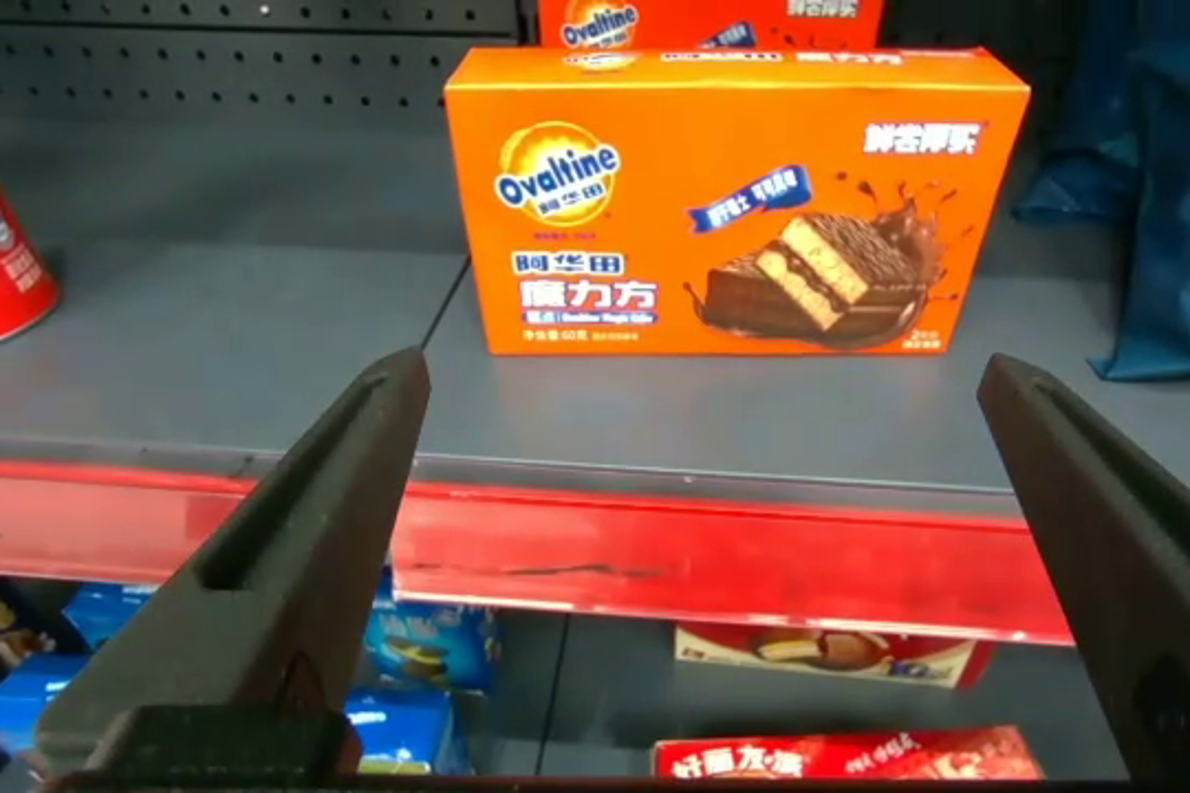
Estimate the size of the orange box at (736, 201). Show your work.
Real size ≈ 17.7 cm
Edges: (463, 201), (992, 201)
Size in pixels = 992 - 463 = 529 px
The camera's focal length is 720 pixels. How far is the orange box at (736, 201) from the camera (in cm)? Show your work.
Distance from the camera = focal length × real size / size in pixels = 720 × 17.7 / 529 = 24.1 cm
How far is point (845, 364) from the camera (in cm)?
27.4
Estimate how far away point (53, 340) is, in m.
0.288
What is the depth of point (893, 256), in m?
0.252
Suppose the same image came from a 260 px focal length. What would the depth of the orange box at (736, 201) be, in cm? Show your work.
Distance from the camera = focal length × real size / size in pixels = 260 × 17.7 / 529 = 8.7 cm
